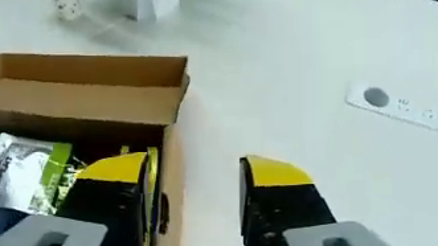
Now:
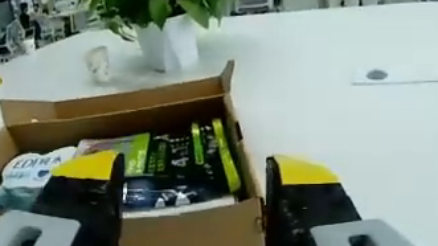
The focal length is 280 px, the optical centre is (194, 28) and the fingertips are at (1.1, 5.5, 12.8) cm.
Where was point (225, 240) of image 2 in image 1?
out of view
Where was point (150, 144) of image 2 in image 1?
[67, 165]
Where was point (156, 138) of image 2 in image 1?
[78, 156]
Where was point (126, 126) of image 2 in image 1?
[49, 130]
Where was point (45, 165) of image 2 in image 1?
out of view
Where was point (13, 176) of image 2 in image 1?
out of view
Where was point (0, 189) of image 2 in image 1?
out of view
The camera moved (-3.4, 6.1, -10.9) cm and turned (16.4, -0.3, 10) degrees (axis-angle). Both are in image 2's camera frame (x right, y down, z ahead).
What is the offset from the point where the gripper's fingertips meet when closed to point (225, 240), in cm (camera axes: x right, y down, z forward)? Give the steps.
In image 1: out of view, so can't triangulate
Depth by eye ~ 14.5 cm
Right of the camera ~ 2.0 cm
Down from the camera ~ 13.9 cm
From the fingertips = (right, down, depth) - fingertips = (2.0, 13.9, 14.5) - (1.1, 5.5, 12.8) = (0.9, 8.4, 1.7) cm
Between the fingers? no
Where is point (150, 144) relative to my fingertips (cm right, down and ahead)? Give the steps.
In image 1: (67, 165)
Lens distortion: too large to triangulate
Depth by eye ~ 26.0 cm
Right of the camera ~ -4.4 cm
Down from the camera ~ 11.6 cm
From the fingertips = (right, down, depth) - fingertips = (-4.4, 11.6, 26.0) - (1.1, 5.5, 12.8) = (-5.5, 6.1, 13.2) cm
Between the fingers? no
